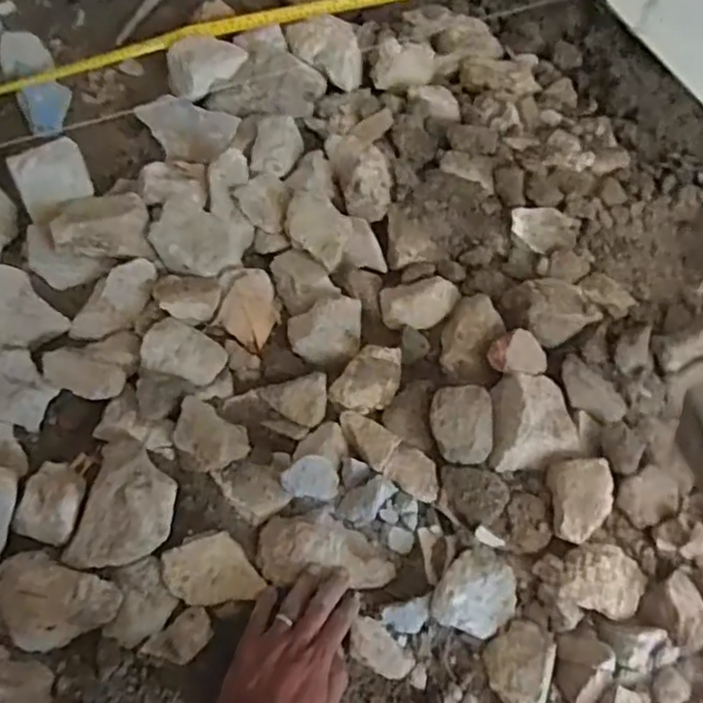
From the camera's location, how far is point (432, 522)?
2.148 ft

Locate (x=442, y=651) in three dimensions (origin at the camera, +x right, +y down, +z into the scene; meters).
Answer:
(0.085, 0.279, 0.615)

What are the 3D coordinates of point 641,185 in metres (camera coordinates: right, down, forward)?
(0.371, -0.212, 0.844)

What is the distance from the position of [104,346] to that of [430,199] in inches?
16.57

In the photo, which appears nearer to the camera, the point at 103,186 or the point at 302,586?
the point at 302,586

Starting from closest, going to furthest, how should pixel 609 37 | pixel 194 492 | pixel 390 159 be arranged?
pixel 194 492 → pixel 390 159 → pixel 609 37

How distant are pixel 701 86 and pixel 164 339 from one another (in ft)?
2.528

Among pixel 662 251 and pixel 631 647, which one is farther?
pixel 662 251

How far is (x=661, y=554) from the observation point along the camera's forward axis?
2.123 feet

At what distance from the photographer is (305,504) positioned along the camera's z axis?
66.7 centimetres

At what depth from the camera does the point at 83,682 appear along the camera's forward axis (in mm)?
574

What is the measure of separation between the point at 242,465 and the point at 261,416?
2.45 inches

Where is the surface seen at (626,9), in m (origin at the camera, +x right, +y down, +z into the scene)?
(0.409, -0.509, 0.982)

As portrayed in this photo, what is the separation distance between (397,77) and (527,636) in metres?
0.752

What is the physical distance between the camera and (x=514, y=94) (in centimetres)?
92.2

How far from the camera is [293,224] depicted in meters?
0.771

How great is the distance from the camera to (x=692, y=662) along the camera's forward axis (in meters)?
0.598

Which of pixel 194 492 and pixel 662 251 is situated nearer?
pixel 194 492

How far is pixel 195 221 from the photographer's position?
791 millimetres

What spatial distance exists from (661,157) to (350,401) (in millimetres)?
529

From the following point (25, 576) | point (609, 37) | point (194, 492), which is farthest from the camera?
point (609, 37)

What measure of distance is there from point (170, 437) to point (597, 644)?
444mm

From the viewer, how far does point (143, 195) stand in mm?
834
